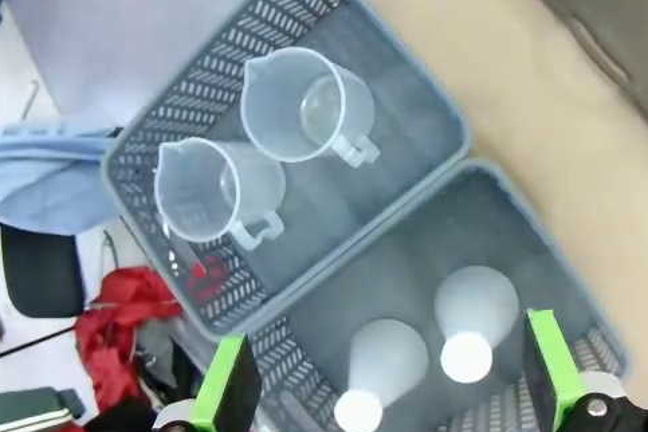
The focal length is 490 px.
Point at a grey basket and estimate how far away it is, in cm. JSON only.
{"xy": [224, 285], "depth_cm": 49.6}
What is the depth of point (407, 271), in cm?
49.5
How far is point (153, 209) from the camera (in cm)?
47.4
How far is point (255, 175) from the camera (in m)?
0.46
